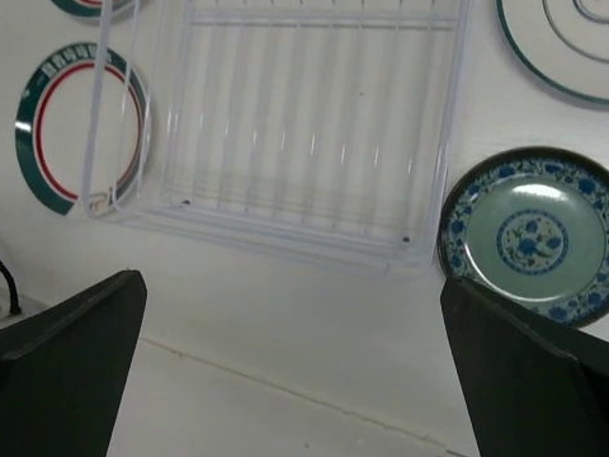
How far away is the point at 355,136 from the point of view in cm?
46.5

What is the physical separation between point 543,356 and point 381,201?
1.229 feet

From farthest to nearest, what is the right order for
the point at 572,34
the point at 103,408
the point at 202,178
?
the point at 202,178 → the point at 572,34 → the point at 103,408

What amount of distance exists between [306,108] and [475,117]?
156 mm

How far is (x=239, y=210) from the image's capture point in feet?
1.673

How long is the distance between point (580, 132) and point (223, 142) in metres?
0.327

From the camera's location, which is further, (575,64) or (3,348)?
(575,64)

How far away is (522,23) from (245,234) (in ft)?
1.036

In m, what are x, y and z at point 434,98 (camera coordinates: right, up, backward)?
(0.115, 0.116, -0.440)

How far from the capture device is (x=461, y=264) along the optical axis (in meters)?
0.432

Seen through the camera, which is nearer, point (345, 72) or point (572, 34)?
point (572, 34)

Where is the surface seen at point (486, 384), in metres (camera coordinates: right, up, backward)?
(0.042, -0.036, -0.116)

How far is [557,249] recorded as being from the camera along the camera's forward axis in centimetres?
40.9

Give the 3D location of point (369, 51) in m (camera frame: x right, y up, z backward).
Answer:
(0.060, 0.164, -0.458)

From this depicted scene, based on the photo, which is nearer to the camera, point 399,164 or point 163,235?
point 399,164

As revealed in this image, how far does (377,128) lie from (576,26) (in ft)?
0.591

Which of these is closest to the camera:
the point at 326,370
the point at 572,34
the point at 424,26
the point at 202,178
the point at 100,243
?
the point at 572,34

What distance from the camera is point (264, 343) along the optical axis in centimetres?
50.6

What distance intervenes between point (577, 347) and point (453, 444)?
40.5 cm

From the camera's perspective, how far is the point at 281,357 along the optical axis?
0.501 meters

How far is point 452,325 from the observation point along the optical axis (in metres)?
0.141

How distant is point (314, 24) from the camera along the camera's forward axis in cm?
47.5

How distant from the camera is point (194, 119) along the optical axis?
52.4 cm
